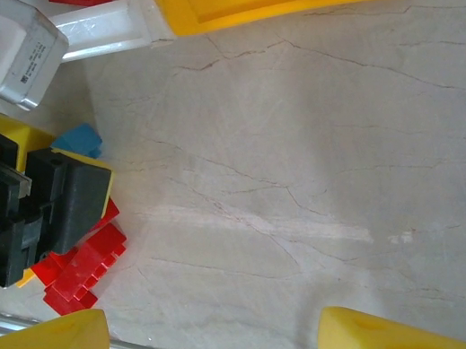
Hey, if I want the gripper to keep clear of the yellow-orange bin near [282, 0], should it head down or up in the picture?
Down
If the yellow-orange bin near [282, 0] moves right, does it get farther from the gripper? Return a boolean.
True
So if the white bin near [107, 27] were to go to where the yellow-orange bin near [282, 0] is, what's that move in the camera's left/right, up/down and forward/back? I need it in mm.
Right: 86 mm; up: 1 mm; back: 25 mm
